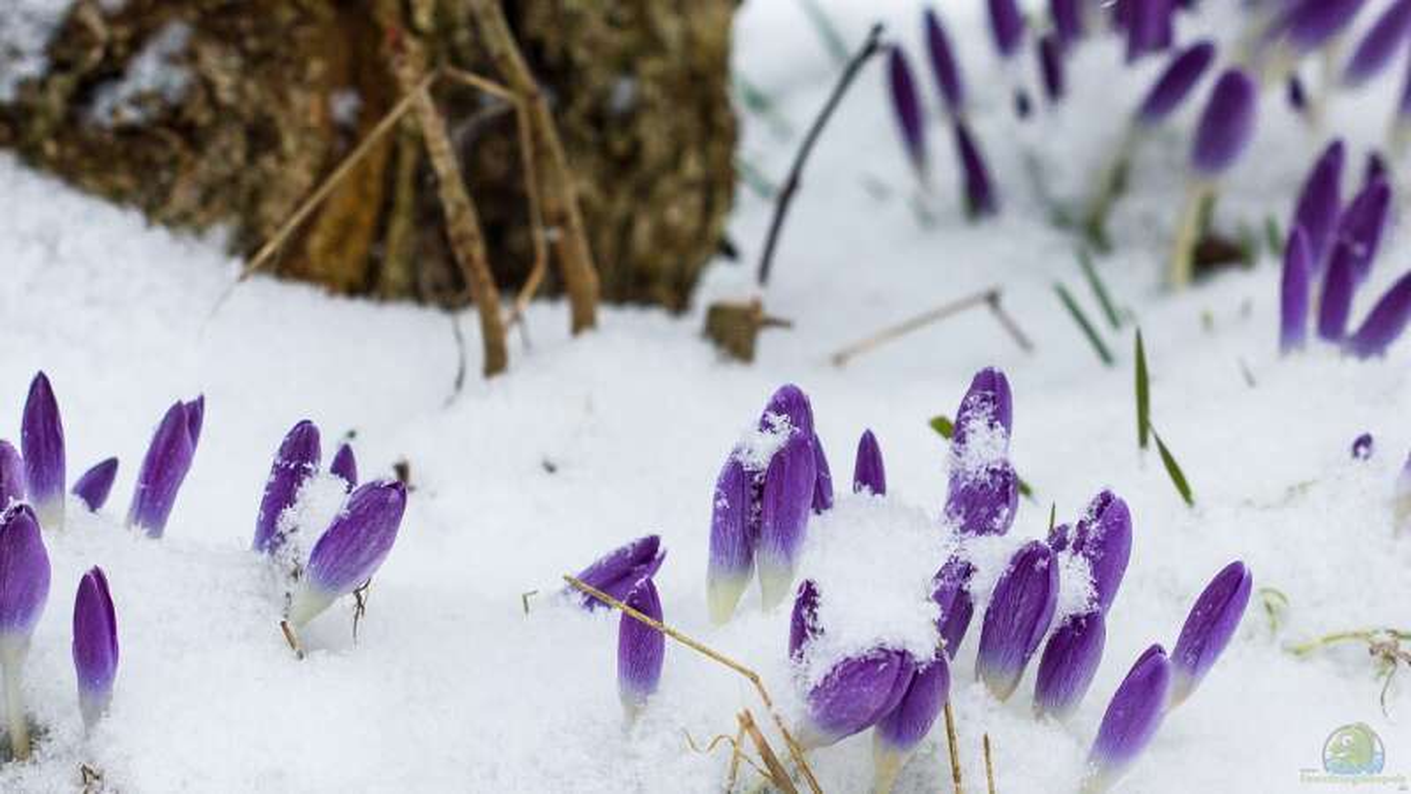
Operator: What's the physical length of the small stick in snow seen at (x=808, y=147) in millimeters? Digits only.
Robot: 87
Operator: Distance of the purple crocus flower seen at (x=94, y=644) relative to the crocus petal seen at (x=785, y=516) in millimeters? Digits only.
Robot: 140
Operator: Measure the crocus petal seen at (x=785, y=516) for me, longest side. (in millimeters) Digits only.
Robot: 37
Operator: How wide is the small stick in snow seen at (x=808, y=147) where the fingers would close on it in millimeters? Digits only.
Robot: 3
